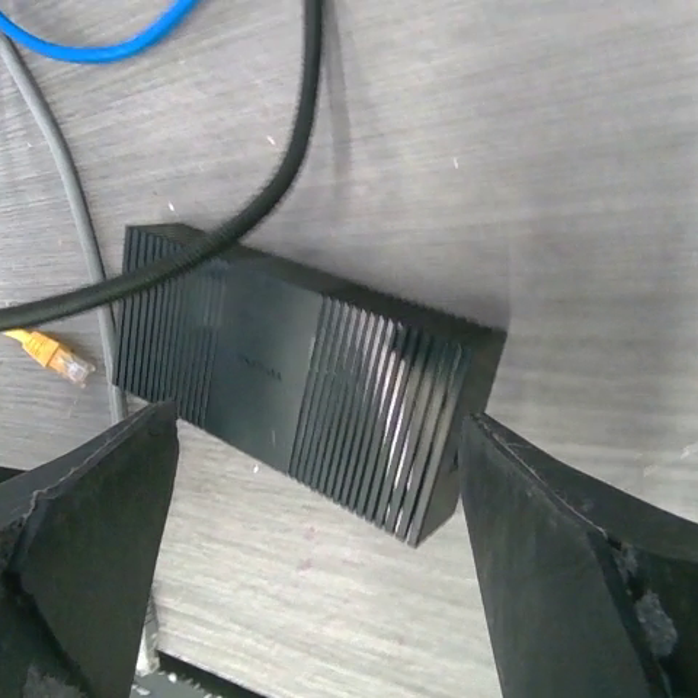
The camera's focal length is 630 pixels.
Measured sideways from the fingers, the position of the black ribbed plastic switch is 4 mm to the right.
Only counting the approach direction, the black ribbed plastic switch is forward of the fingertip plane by 37 mm.
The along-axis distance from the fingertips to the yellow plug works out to 108 mm.
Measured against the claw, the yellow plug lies left.
